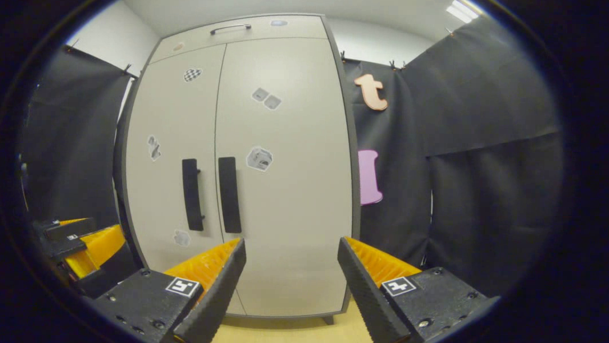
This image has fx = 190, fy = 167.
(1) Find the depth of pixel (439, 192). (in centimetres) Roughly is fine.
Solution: ~88 cm
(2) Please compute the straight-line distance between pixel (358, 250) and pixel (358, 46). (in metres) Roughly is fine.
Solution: ~1.38 m
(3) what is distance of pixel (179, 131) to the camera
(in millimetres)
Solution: ~299 mm
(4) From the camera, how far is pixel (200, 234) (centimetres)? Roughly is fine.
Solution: ~31 cm
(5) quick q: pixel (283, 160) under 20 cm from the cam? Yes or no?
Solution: No
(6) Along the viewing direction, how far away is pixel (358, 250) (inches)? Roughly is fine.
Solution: ~5 in
